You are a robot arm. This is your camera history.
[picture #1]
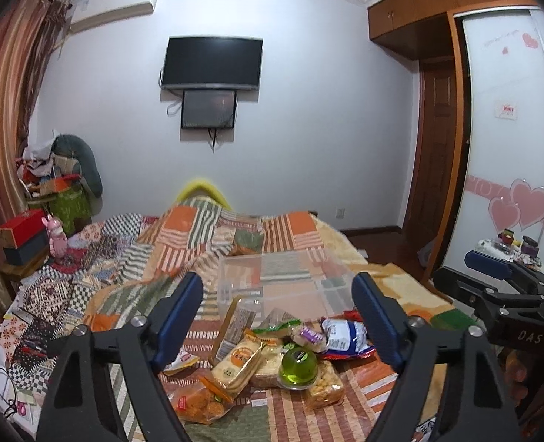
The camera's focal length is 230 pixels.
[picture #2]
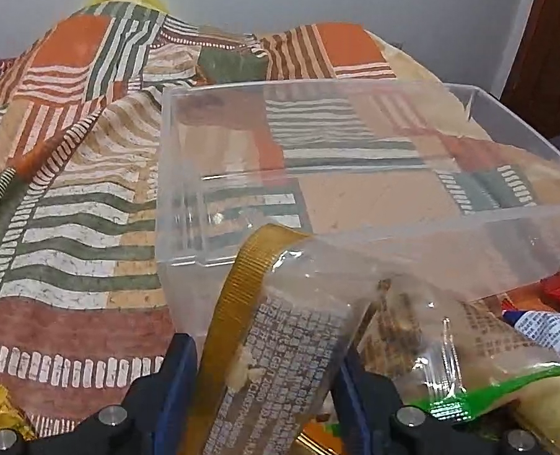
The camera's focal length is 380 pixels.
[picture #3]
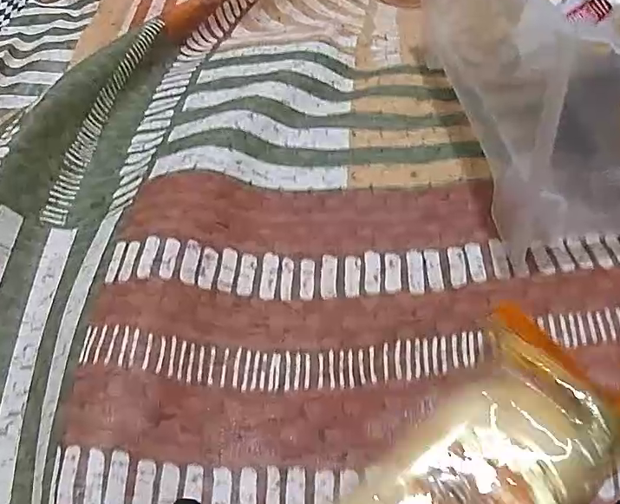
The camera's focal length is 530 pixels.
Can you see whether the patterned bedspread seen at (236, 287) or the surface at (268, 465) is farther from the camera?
the patterned bedspread seen at (236, 287)
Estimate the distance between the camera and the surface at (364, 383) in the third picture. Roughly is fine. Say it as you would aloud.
fourteen centimetres
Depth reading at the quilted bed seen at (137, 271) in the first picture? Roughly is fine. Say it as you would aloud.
sixty centimetres
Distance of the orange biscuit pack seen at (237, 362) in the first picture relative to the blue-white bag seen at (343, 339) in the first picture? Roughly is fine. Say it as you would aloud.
fifteen centimetres
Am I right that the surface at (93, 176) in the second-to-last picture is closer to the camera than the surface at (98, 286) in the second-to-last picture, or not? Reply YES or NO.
NO
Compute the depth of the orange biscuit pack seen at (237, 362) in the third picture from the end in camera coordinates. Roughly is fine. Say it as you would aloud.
twenty-four centimetres
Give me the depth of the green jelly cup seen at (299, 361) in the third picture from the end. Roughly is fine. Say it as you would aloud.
twenty-three centimetres
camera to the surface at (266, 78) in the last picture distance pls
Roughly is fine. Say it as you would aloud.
twenty-four centimetres
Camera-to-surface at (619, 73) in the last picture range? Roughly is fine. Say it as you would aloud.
eleven centimetres
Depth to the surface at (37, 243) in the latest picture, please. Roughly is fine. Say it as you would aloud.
eighteen centimetres
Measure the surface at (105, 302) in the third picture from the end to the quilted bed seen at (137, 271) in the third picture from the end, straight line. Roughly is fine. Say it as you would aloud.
twenty-one centimetres
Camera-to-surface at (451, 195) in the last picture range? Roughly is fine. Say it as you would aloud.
eighteen centimetres
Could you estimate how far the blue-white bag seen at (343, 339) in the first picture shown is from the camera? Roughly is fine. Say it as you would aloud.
twenty-eight centimetres
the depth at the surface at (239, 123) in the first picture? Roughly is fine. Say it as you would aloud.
one hundred sixty-one centimetres
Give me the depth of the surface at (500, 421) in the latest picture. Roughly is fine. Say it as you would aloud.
ten centimetres
